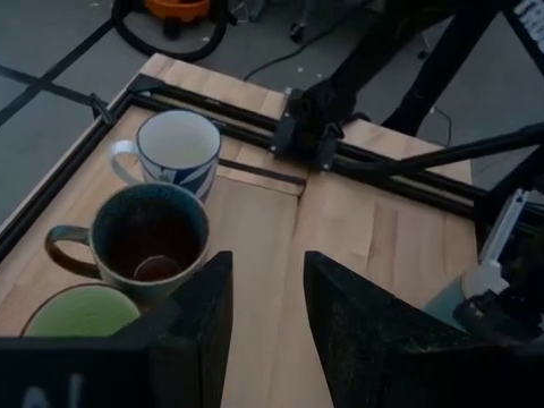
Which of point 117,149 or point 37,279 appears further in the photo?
point 37,279

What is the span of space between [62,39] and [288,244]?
2.34 metres

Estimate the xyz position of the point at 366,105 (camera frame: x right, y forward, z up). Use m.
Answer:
(0.566, 2.282, 0.594)

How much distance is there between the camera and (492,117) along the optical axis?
2.37 m

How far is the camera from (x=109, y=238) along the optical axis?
31.3 centimetres

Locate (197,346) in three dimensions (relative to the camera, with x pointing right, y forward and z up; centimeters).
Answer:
(-1.2, 5.7, -2.3)

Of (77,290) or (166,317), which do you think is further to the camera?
(77,290)

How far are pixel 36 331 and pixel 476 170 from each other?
33.81 inches

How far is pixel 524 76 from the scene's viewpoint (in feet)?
8.96

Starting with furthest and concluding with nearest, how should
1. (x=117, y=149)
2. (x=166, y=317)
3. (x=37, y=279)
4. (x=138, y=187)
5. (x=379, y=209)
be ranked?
(x=379, y=209) → (x=37, y=279) → (x=117, y=149) → (x=138, y=187) → (x=166, y=317)

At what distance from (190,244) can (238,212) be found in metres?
0.12

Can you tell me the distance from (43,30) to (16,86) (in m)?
0.57

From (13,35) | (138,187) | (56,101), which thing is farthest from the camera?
(13,35)

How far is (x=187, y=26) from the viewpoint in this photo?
2380 millimetres

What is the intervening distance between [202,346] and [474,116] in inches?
104.54

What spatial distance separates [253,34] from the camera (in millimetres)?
2476

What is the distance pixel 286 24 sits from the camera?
262.8cm

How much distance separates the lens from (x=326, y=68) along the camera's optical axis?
94.01 inches

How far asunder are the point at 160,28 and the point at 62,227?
2.41 m

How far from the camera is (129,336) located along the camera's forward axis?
5.9 cm

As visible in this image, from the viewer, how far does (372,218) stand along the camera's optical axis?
27.01 inches

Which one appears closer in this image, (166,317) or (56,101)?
(166,317)

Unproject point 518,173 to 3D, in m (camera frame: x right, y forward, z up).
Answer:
(0.405, 0.638, 0.049)
